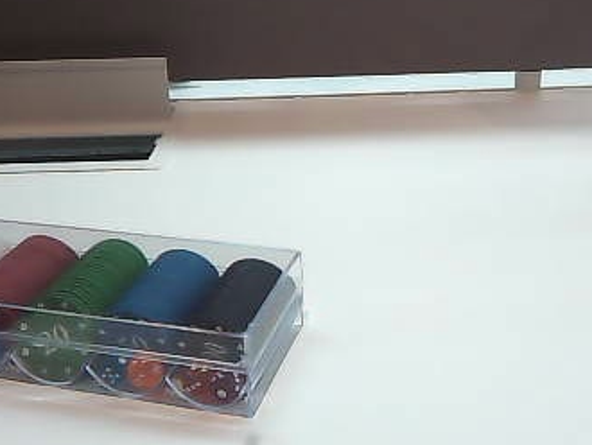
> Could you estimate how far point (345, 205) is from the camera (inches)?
That's 21.4 inches.
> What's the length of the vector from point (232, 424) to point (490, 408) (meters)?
Roughly 0.113 meters.
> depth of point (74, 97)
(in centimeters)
It's roughly 70.4 centimeters from the lens.
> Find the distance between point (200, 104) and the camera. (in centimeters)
Somewhere near 74.0 centimeters.
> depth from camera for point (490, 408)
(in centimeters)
Depth: 36.1 centimeters.
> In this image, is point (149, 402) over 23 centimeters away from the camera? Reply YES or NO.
YES
